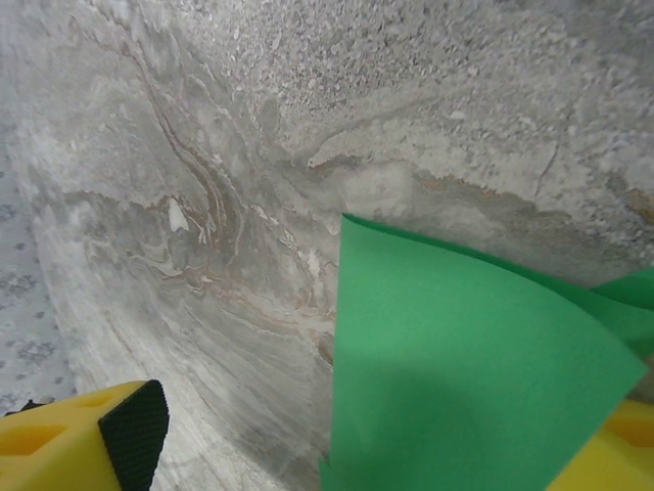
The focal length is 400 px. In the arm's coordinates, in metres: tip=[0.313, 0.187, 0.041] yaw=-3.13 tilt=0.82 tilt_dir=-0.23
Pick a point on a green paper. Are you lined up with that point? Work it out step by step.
Green paper: at (475, 377)
Spot straight below the gripper: (398, 356)
Offset right in the picture: about 0.023 m
Offset up in the picture: about 0.005 m (as if seen from straight overhead; perspective puts the point's pixel below the landing spot)
Picture right, in the arm's axes = (cos(yaw), sin(yaw)) = (cos(-3.13), sin(-3.13)) = (-1.000, -0.012)
Picture up, in the arm's axes = (-sin(yaw), cos(yaw)) = (0.012, -1.000)
Move = offset right * picture right + offset up * picture up = 0.023 * (-1.000, -0.012) + 0.005 * (0.012, -1.000) = (-0.023, -0.005) m
Target = tip + move = (0.313, 0.187) + (-0.023, -0.005) = (0.290, 0.182) m
Distance to move = sqrt((-0.023)^2 + (-0.005)^2) = 0.024 m
Lined up (within 0.02 m)? 0.024 >= 0.02, so no
